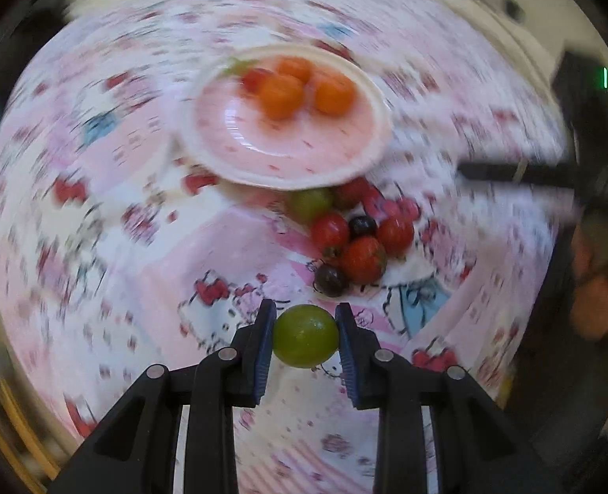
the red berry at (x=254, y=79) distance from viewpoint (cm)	20
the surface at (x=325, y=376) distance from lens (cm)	14
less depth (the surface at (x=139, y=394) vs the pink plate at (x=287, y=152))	surface at (x=139, y=394)
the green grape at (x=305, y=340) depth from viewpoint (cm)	10
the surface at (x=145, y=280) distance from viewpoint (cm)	15
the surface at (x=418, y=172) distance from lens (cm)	21
